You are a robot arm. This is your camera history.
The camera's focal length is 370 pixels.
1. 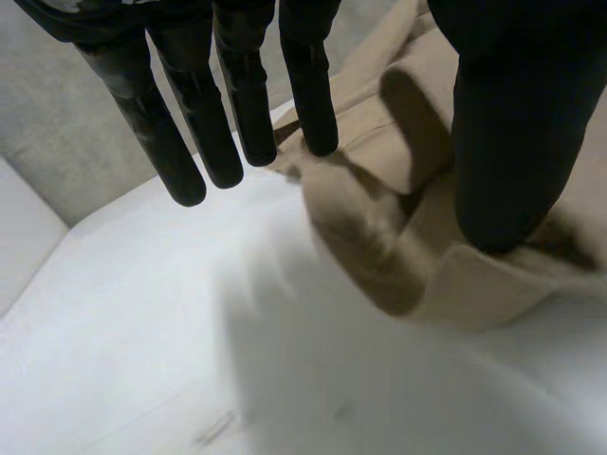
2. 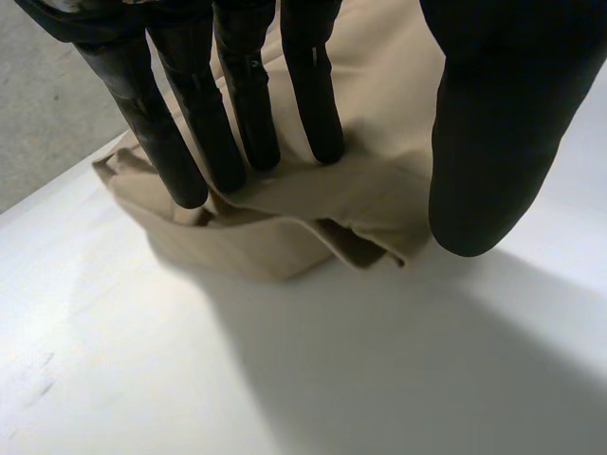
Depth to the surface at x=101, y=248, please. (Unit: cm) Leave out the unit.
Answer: 26.0
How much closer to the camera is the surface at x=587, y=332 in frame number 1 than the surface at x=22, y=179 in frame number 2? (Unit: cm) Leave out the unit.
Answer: 51.2
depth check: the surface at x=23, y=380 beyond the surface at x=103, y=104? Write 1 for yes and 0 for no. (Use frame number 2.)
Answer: 0
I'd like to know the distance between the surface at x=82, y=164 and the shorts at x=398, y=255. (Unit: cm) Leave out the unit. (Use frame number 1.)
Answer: 61.5
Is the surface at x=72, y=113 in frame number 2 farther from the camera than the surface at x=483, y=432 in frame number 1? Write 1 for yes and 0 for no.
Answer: 1
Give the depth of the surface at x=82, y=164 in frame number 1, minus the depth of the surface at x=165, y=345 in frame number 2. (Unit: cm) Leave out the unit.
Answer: 46.4
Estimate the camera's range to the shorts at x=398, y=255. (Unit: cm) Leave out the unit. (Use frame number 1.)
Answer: 17.8
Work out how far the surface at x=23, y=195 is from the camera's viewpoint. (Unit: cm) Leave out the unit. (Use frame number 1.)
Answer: 56.5
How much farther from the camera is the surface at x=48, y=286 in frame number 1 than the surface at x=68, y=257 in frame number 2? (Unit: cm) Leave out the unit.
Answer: 12.0
